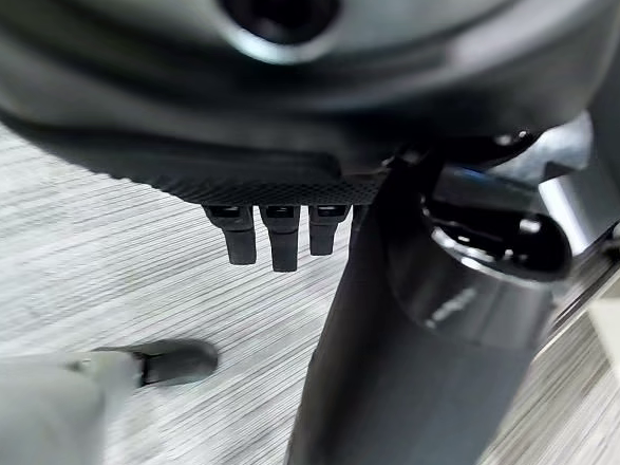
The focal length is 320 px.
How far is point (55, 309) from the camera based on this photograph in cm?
51.3

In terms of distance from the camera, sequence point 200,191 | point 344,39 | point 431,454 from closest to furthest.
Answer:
point 344,39 < point 431,454 < point 200,191

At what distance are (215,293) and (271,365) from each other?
0.171 m

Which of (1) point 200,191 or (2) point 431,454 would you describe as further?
(1) point 200,191

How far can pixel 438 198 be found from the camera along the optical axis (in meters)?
0.065

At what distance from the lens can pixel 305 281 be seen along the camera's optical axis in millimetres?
641

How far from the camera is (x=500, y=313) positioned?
0.194 ft

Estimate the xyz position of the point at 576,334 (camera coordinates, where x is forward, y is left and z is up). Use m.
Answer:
(0.827, -0.724, -0.277)

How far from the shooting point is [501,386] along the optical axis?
0.210ft

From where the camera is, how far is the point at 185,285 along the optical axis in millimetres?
574

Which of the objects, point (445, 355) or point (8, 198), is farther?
point (8, 198)

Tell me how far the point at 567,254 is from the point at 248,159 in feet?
0.220

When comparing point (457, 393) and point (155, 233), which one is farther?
point (155, 233)

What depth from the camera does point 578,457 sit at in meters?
0.765

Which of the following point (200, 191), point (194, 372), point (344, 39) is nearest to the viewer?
point (344, 39)

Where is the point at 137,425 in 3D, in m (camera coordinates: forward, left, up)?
(0.525, 0.277, -0.312)

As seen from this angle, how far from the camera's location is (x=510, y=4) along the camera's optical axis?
42mm

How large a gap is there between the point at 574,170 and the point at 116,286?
0.616 meters

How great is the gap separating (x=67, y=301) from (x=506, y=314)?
2.061 ft

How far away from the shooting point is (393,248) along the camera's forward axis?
6.7cm

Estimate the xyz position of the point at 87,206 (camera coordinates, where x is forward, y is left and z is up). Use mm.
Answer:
(548, 367, 42)

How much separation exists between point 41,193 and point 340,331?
2.073ft

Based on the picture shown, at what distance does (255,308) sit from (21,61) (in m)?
0.581
